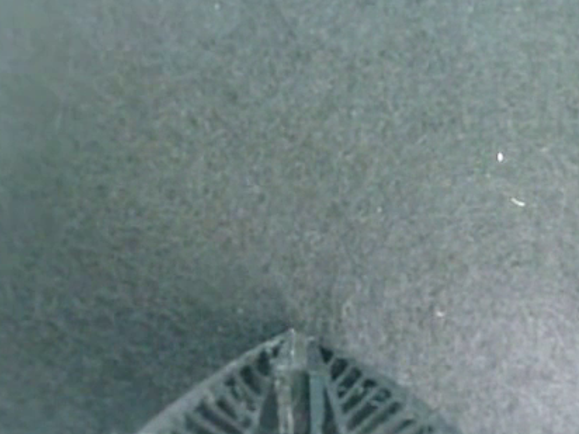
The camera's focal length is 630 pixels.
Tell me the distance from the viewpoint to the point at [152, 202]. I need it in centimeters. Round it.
About 14 cm
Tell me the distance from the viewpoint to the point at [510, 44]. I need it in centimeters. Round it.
About 15 cm
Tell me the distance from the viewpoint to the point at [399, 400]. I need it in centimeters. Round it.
About 11 cm
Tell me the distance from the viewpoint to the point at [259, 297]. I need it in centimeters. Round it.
About 14 cm
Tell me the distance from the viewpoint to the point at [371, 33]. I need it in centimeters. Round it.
About 15 cm
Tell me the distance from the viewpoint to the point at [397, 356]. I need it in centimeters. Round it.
About 14 cm
